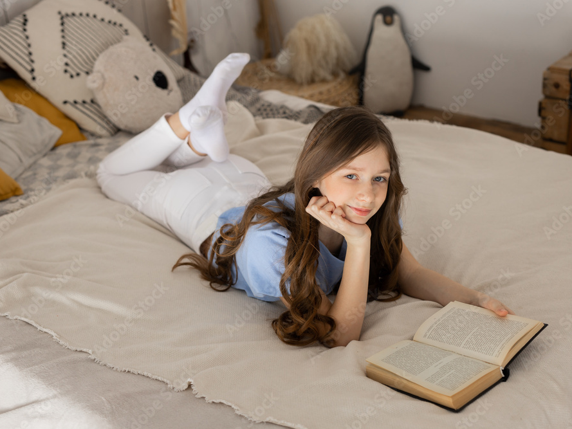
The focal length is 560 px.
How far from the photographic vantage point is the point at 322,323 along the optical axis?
110 cm

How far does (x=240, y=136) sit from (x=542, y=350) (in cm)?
124

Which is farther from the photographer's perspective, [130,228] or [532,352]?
[130,228]

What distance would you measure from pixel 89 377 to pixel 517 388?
747 millimetres

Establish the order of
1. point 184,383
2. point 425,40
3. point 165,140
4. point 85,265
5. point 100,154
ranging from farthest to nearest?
1. point 425,40
2. point 100,154
3. point 165,140
4. point 85,265
5. point 184,383

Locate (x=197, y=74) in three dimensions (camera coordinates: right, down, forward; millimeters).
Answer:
(-401, -631, 2547)

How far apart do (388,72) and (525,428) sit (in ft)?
7.24

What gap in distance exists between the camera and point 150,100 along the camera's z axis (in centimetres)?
207

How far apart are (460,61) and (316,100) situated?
2.47 ft

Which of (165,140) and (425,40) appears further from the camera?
(425,40)

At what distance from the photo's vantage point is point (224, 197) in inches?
57.0

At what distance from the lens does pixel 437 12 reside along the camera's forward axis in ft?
8.93

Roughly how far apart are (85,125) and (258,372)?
4.64 feet

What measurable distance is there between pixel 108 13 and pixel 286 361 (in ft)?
5.74

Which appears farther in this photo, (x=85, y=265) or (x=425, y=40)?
(x=425, y=40)

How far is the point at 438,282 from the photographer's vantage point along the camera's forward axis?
121 centimetres

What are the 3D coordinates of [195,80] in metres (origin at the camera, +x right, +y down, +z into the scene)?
(-0.38, -0.57, 2.40)

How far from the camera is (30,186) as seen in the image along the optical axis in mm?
1753

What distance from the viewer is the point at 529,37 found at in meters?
2.50

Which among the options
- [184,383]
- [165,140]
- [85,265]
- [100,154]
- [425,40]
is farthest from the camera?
[425,40]

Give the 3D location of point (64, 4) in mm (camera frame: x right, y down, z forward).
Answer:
(-839, -793, 2137)

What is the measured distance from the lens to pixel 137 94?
6.70ft

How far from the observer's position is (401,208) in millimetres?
1342
